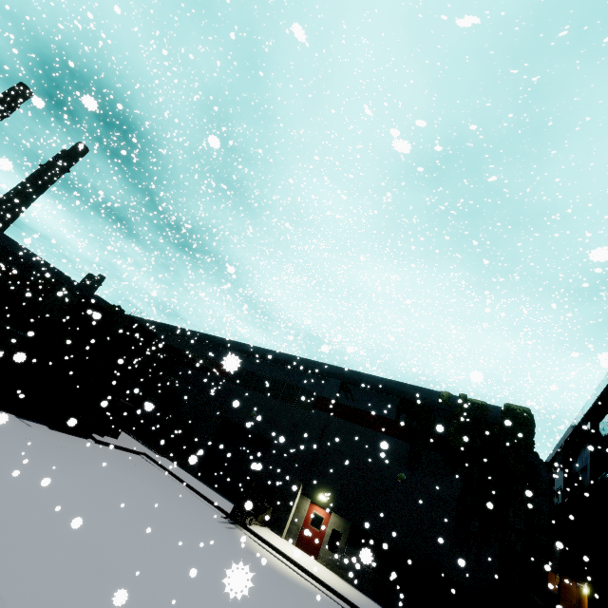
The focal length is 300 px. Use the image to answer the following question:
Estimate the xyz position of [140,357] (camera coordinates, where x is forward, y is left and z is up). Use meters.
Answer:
(23.78, 12.82, -4.20)

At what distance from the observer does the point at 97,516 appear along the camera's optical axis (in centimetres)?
1053

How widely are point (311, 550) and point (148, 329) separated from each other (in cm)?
1865

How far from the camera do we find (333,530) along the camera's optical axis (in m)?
16.8

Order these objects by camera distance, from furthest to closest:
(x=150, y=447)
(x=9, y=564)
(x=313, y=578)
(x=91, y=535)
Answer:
(x=150, y=447) > (x=313, y=578) > (x=91, y=535) > (x=9, y=564)

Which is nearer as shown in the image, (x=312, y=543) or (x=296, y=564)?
(x=296, y=564)

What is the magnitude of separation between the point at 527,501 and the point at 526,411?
4217mm

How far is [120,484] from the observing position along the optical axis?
14.7 m

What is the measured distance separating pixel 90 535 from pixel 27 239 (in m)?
9.26

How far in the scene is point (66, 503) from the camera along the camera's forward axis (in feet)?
33.9

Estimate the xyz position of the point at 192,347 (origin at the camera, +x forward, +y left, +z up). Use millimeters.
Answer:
(31250, 11475, -4443)

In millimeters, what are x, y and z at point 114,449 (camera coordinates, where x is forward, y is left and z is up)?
(20500, 12780, -9834)

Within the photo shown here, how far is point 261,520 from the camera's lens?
17766 millimetres

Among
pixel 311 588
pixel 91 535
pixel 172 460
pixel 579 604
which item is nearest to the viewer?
pixel 91 535

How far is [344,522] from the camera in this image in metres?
17.0

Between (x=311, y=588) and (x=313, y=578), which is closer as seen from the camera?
(x=311, y=588)

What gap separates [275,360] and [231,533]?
12.2 m

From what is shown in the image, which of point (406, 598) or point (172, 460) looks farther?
point (172, 460)

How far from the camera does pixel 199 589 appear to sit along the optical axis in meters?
9.11

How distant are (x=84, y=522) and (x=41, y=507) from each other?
1.32 meters

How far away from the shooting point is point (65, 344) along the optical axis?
19.9 meters

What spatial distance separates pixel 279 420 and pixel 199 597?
1358 centimetres

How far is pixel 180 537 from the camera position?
12031 mm
